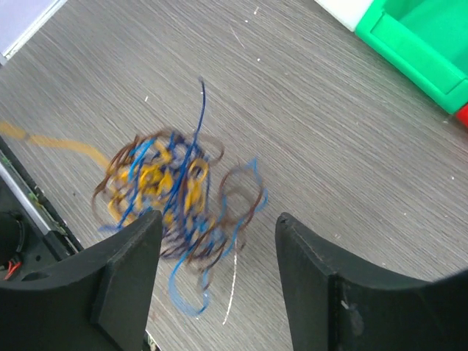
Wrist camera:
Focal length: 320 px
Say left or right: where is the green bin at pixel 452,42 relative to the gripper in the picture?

Right

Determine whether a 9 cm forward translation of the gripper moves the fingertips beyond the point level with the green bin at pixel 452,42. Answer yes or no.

No

